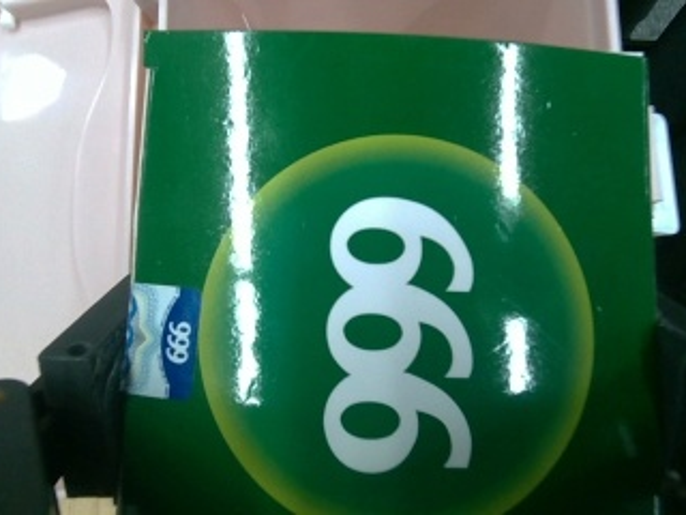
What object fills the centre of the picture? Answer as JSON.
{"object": "box"}
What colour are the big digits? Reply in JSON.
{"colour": "white"}
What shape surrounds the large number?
A circle
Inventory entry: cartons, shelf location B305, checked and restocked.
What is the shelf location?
The shelf location is B305.
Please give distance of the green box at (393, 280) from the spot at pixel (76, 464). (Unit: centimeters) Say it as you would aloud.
Five centimetres
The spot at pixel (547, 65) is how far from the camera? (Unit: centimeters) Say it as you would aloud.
Seven centimetres
